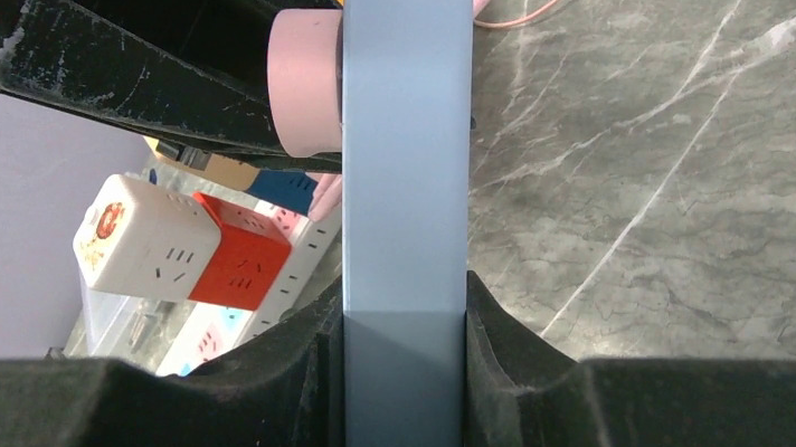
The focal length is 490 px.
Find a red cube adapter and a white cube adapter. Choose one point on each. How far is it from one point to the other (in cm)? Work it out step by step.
Red cube adapter: at (237, 265), depth: about 33.5 cm
White cube adapter: at (150, 237), depth: about 27.9 cm
Difference across the image: about 3.6 cm
Depth difference = 33.5 - 27.9 = 5.6 cm
Total distance = sqrt(difference across the image^2 + depth difference^2) = sqrt(3.6^2 + 5.6^2) = 6.7 cm
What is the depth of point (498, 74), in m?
0.332
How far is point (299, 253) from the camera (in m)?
0.369
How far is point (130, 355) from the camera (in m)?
0.532
